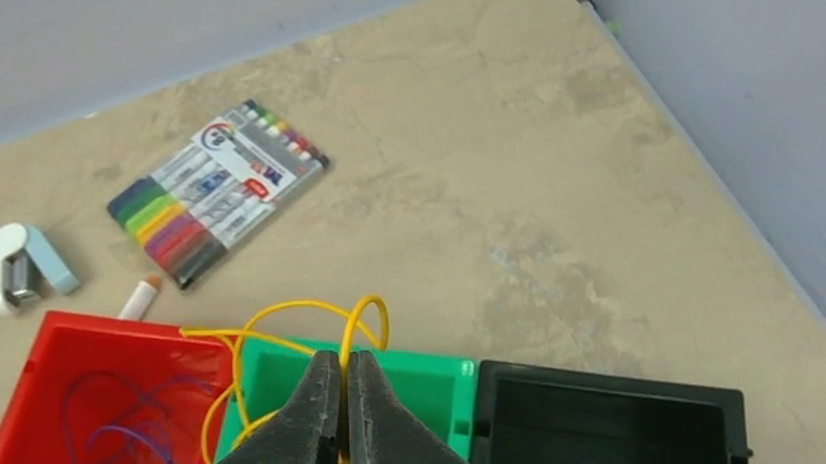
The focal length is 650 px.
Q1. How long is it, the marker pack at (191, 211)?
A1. 140 millimetres

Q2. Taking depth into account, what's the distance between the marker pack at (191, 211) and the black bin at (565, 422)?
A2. 288 millimetres

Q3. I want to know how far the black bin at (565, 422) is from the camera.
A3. 353 millimetres

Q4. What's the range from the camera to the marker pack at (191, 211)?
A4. 466 millimetres

